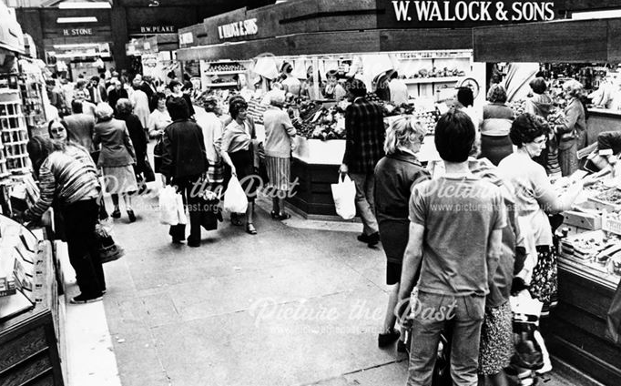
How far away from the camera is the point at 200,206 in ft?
24.2

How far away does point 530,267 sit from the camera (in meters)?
3.79

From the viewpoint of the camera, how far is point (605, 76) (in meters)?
10.5

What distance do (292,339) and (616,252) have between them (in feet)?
8.16

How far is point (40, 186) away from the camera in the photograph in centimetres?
534

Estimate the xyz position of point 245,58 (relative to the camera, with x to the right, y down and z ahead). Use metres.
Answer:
(-1.09, -2.27, 10.57)

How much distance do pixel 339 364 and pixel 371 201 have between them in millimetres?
2722

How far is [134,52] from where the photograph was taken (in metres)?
21.7

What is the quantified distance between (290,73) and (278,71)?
59 centimetres

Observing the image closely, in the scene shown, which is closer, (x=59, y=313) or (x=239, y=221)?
(x=59, y=313)

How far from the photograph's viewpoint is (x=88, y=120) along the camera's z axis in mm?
8593

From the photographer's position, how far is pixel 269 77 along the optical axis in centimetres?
1335

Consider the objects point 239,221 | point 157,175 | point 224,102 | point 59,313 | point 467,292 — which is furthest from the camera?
point 224,102

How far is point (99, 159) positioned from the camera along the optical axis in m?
8.34

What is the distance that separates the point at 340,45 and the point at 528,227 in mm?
4312

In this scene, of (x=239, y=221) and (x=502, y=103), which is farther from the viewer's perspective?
(x=239, y=221)

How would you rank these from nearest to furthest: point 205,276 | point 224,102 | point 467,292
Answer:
point 467,292 < point 205,276 < point 224,102

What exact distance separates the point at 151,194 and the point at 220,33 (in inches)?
144

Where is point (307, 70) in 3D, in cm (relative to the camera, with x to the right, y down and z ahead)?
(-5, -248, 1257)

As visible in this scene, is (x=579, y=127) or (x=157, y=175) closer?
(x=579, y=127)

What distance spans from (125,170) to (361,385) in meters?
5.38

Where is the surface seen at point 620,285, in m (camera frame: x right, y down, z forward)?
(1.70, 0.51, 3.27)

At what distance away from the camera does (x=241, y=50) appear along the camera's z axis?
10673 mm
